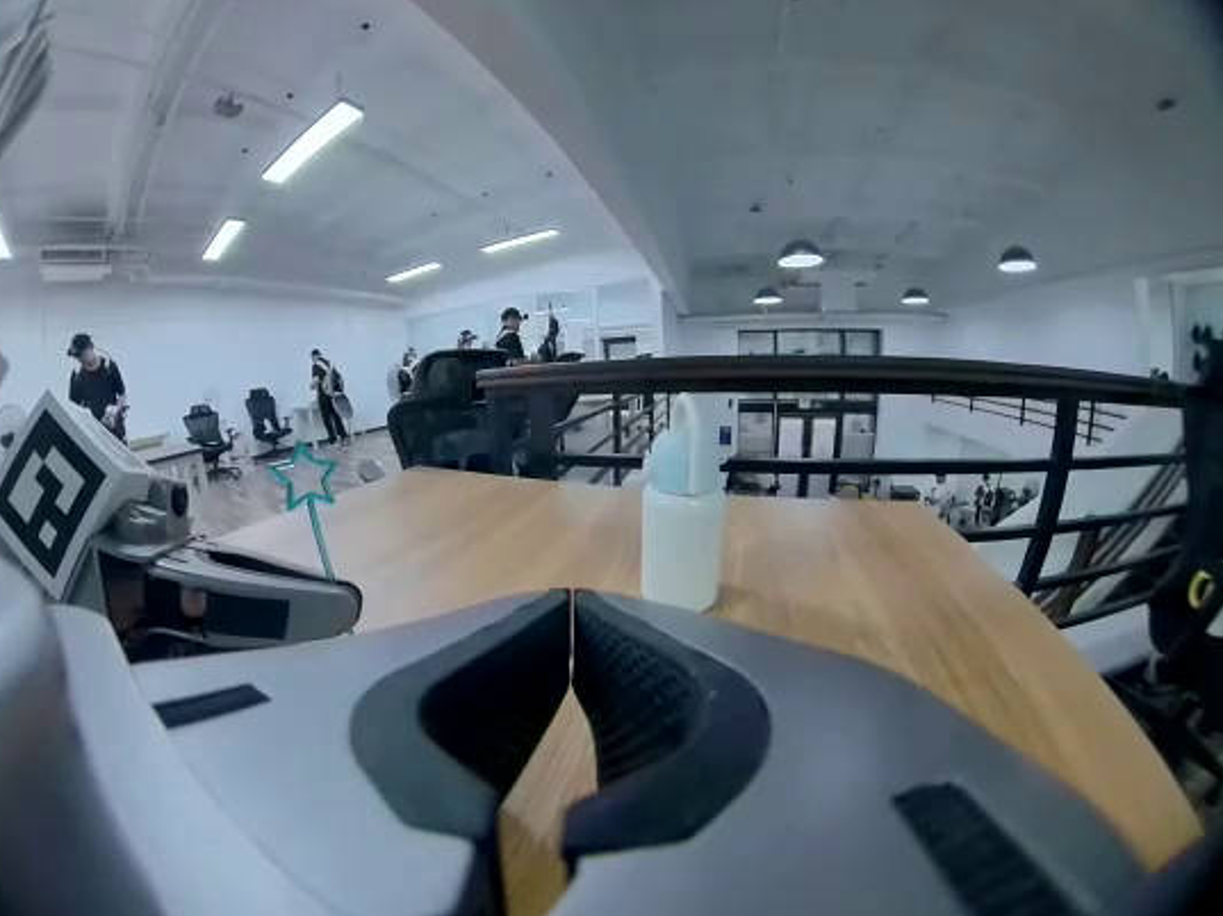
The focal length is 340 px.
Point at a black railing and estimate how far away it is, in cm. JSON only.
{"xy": [884, 379], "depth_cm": 56.2}
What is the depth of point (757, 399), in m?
6.871
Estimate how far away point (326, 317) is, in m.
4.837
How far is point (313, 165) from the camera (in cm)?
266.4
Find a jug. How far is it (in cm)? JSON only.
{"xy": [679, 518], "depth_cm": 29.3}
